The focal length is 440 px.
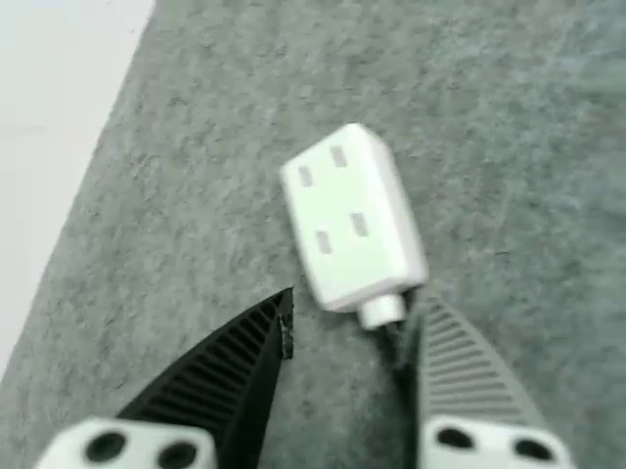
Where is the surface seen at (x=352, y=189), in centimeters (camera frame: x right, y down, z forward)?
(1.1, -1.3, 12.4)

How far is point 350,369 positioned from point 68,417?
0.14 metres

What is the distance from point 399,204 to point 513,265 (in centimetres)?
3.3

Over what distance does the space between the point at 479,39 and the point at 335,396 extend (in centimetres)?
11.0

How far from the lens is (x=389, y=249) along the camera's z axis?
114mm

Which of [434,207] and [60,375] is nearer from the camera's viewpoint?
[434,207]

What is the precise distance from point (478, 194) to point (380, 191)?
0.03 m

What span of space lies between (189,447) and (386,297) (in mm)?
62

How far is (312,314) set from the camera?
13.6 centimetres

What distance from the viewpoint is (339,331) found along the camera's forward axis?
130mm

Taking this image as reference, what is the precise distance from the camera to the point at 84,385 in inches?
7.37

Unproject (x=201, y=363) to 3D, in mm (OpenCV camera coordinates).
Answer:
(-24, 28, 96)

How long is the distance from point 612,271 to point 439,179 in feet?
0.15

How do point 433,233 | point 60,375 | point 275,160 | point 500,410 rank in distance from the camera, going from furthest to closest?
point 60,375 → point 275,160 → point 433,233 → point 500,410

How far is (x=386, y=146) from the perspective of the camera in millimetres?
135

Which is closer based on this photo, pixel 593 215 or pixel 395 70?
pixel 593 215

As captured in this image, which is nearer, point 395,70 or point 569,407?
point 569,407

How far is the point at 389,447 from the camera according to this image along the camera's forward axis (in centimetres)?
11.5

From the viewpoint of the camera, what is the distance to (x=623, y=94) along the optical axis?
102mm

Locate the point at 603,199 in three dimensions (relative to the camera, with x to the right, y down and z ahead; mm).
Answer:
(67, -8, 101)

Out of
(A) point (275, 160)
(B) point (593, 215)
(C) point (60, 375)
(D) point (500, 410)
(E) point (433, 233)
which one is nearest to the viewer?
(D) point (500, 410)

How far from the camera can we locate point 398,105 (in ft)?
0.45

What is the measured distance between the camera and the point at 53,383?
0.655 ft
